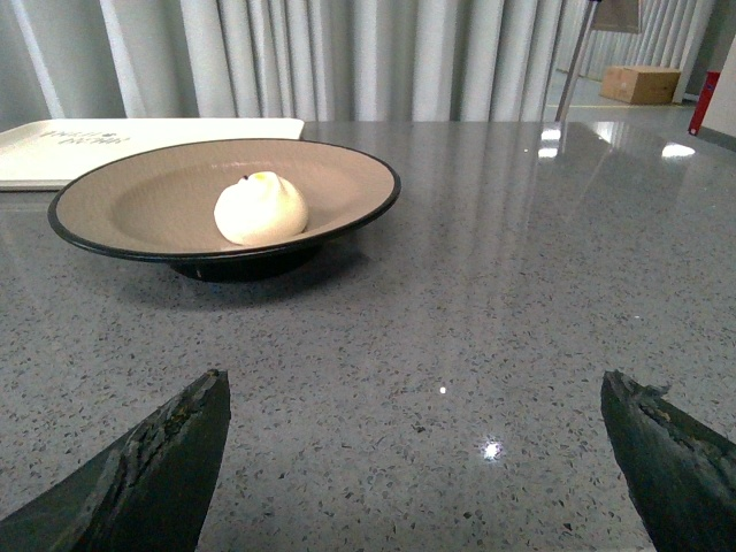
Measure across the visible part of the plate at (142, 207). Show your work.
Real span ≈ 20.3 cm
Opposite edges: (48, 209), (386, 209)
Span in the image = 386 − 48 = 338 px
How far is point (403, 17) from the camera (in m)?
0.669
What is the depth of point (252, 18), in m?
0.647
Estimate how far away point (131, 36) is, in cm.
64.6
